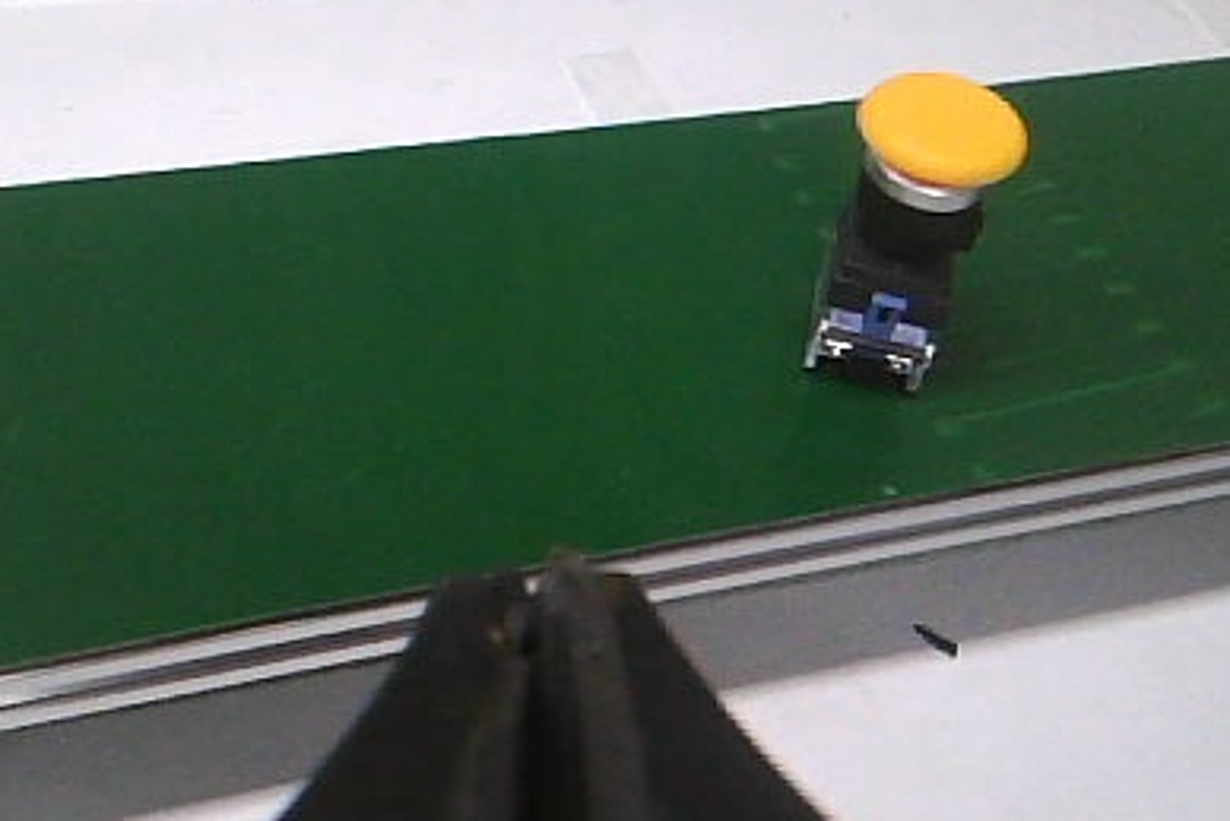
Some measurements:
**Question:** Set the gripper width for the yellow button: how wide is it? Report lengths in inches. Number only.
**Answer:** 1.5

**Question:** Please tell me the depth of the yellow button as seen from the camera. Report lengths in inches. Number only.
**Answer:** 14.0

